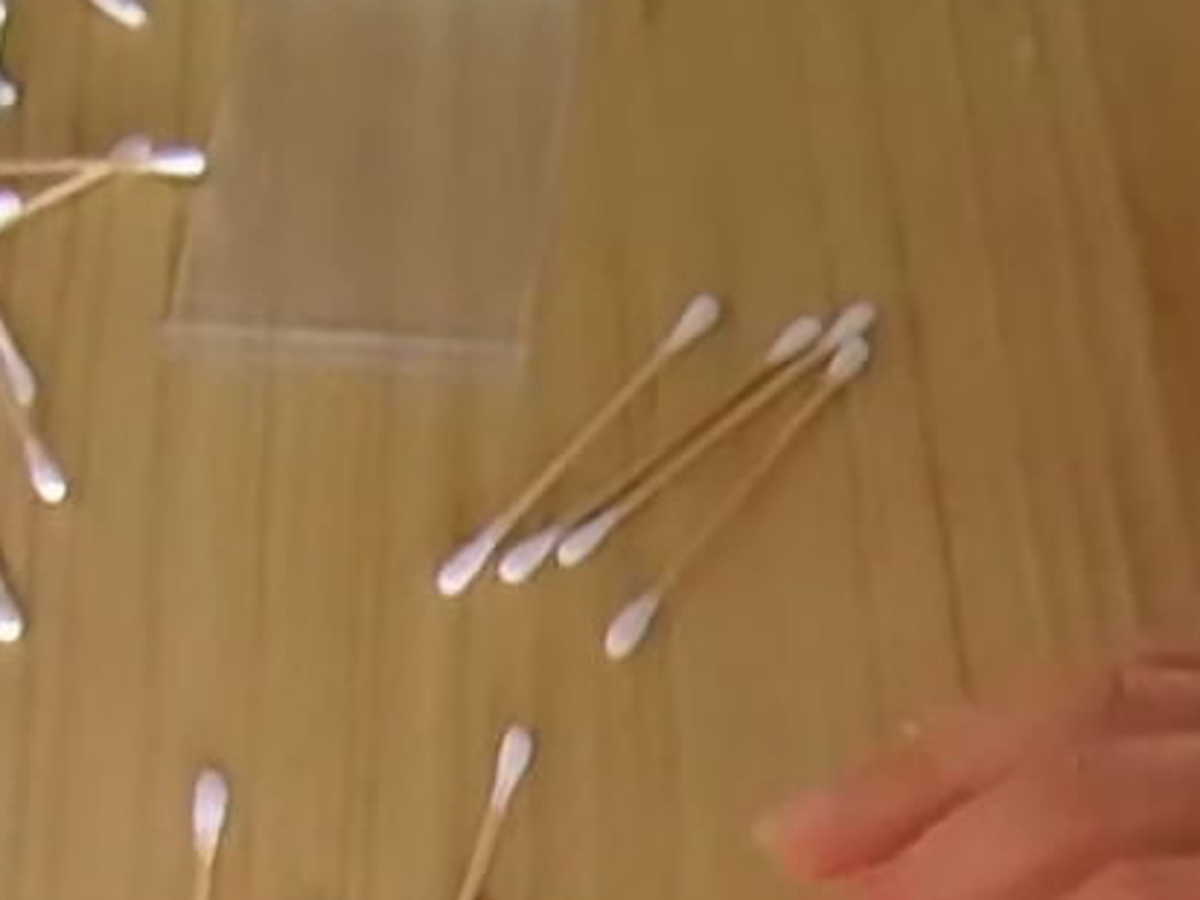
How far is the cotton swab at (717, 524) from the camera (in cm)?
31.2
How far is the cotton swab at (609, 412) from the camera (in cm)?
31.8
